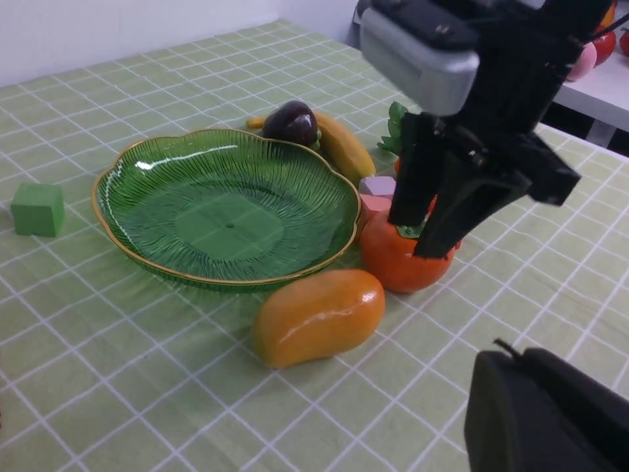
1. In the actual world, the banana at (344, 147) is how far from pixel (88, 166) in centimetres? Roughly is fine. Digits only.
28
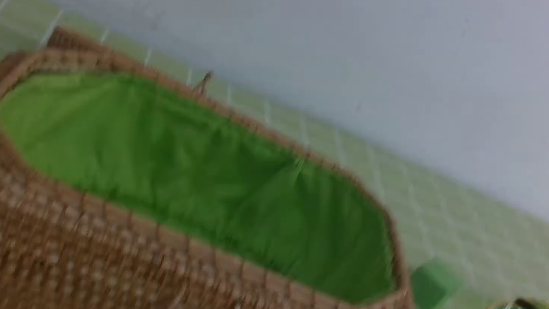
2. In the actual world, pixel (304, 118) is how far from pixel (438, 63) in centimetres? Roughly is fine. Digits only.
17
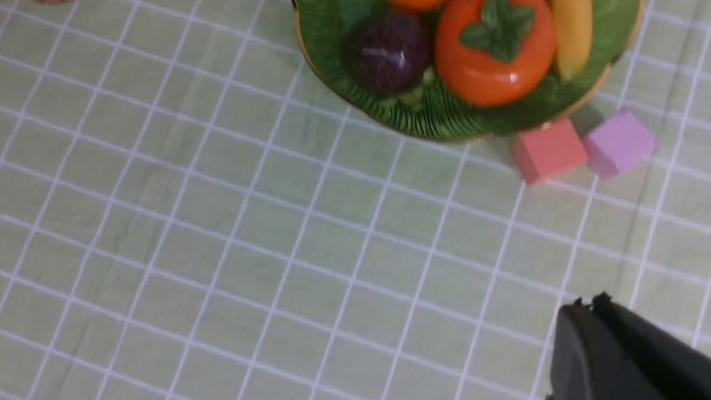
3. In the actual world, pixel (344, 239) is how far from the plate at (338, 70) in centimetres? Roughly is fine. Digits only.
12
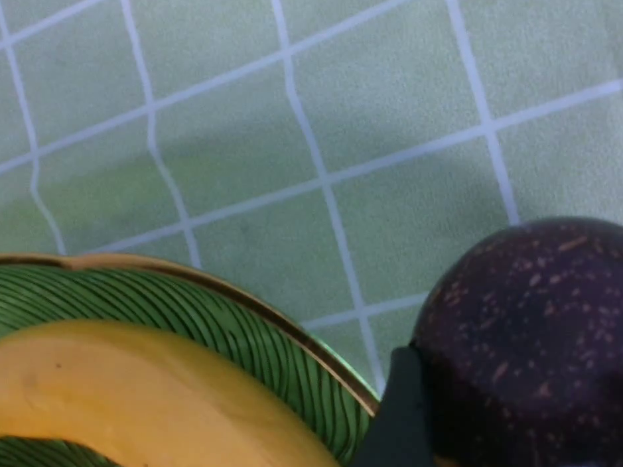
4. In the actual world, pixel (466, 332) is how far from pixel (199, 393) in centimetres? Roughly is fine. Digits only.
7
